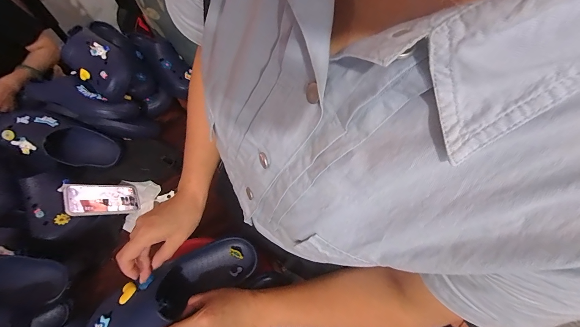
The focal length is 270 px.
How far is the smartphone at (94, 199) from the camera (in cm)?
70.4
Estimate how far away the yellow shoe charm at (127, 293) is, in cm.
41.7
